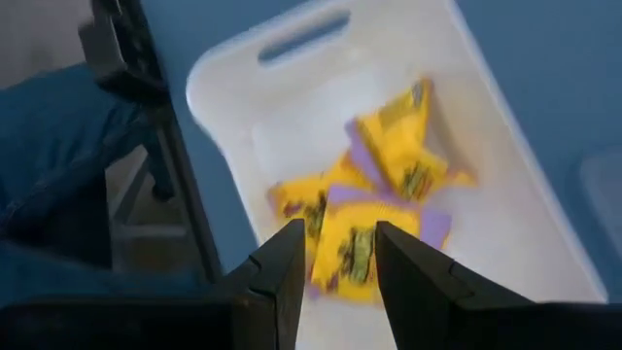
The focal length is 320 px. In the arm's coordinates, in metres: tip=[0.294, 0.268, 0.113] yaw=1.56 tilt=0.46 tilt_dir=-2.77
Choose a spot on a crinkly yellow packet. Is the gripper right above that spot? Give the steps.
Crinkly yellow packet: at (344, 277)
Spot straight below the gripper: (357, 215)
Gap right in the picture ≈ -0.008 m
Gap up in the picture ≈ -0.040 m
Picture right, in the arm's axes = (cos(yaw), sin(yaw)) = (cos(1.56), sin(1.56)) = (0.011, 1.000)
Picture up, in the arm's axes = (-sin(yaw), cos(yaw)) = (-1.000, 0.011)
Move = gap right · picture right + gap up · picture up = -0.008 · (0.011, 1.000) + (-0.040) · (-1.000, 0.011) = (0.040, -0.008) m
Target = tip + move = (0.294, 0.268) + (0.040, -0.008) = (0.334, 0.260) m
Length of the move = √(0.040² + (-0.008)²) = 0.041 m
Lined up (within 0.02 m)? 0.041 ≥ 0.02, so no
